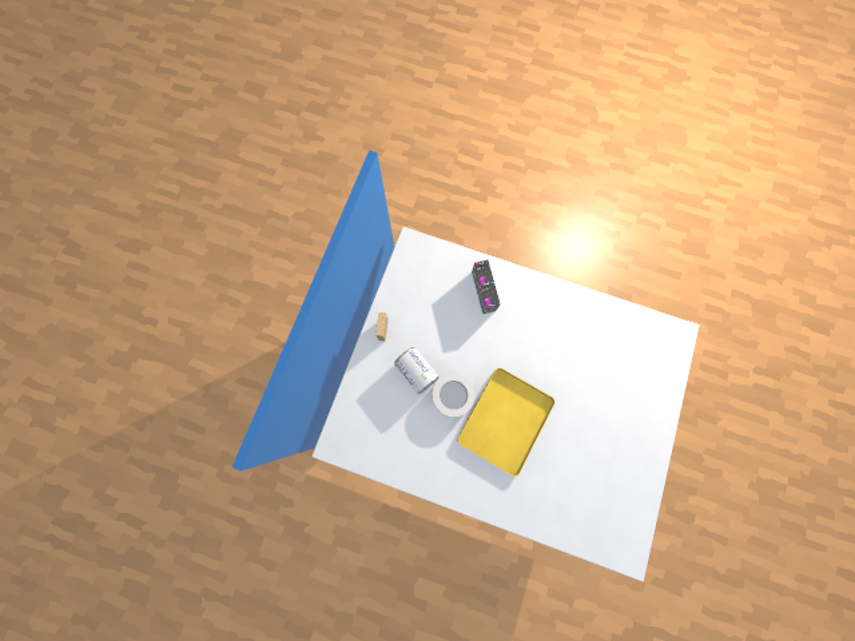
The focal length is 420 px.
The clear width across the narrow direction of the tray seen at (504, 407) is 17.9 centimetres.
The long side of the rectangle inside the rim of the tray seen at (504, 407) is 23.2 centimetres.
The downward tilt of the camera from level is 77°.
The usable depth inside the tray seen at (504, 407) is 1.9 centimetres.
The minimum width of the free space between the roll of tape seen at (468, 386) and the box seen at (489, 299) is 19.2 centimetres.
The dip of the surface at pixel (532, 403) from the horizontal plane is 0°.
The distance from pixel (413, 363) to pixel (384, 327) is 12.5 centimetres.
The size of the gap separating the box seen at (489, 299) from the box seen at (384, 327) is 26.9 centimetres.
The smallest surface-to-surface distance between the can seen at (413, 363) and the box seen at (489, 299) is 21.5 centimetres.
